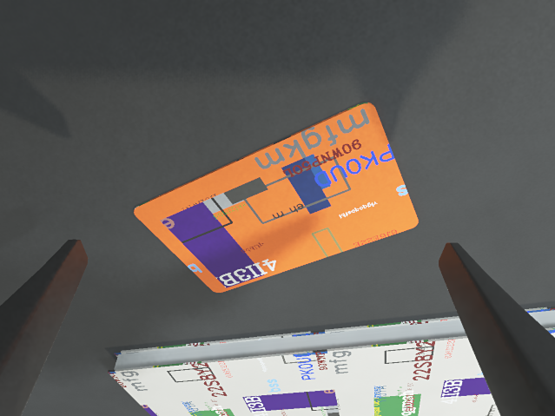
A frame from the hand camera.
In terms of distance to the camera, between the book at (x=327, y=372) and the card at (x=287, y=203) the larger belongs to the book.
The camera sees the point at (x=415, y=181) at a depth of 127 millimeters.
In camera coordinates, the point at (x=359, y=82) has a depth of 104 millimeters.
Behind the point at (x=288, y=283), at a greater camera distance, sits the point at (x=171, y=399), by 47 millimeters.
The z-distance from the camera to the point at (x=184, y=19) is 93 millimeters.
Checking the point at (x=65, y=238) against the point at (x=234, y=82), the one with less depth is the point at (x=234, y=82).
